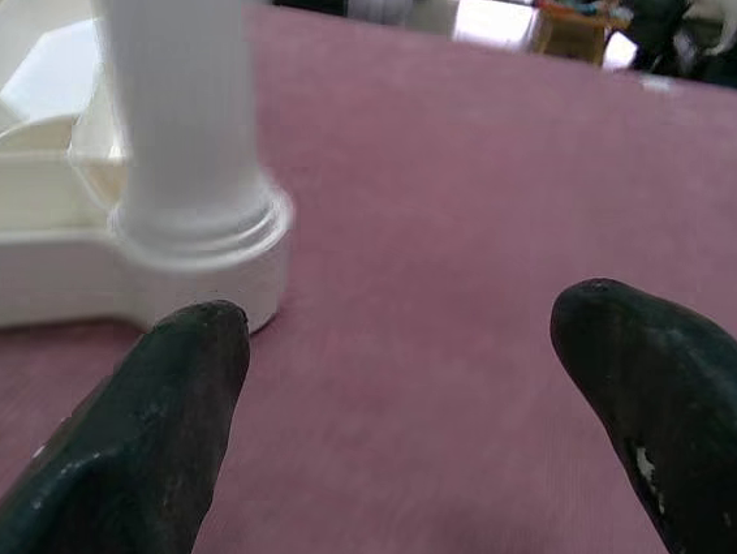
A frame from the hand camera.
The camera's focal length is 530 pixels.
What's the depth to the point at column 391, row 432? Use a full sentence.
The point at column 391, row 432 lies at roughly 7.4 in from the camera.
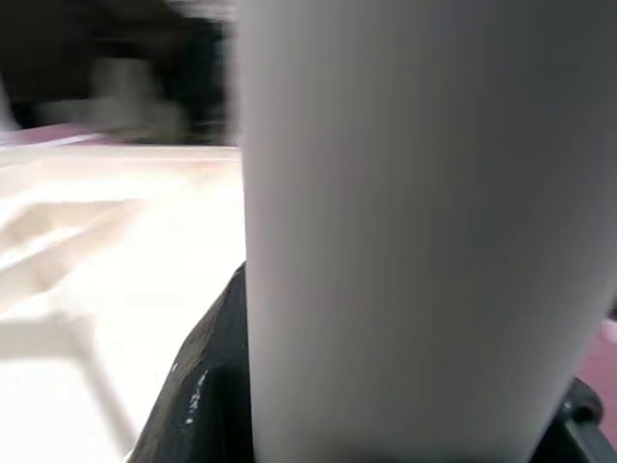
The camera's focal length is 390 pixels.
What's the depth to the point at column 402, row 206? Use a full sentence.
The point at column 402, row 206 lies at roughly 1.7 in from the camera.
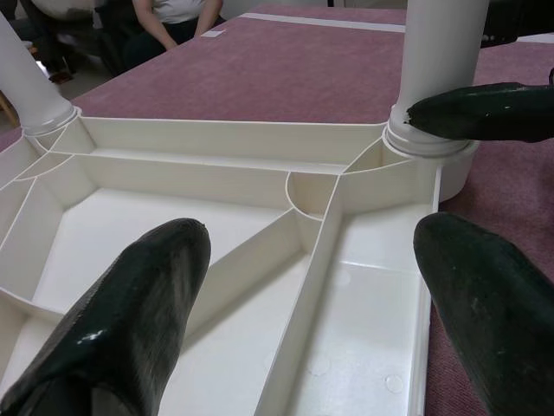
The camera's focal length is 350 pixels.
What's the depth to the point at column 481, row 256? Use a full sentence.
The point at column 481, row 256 lies at roughly 2.8 in from the camera.
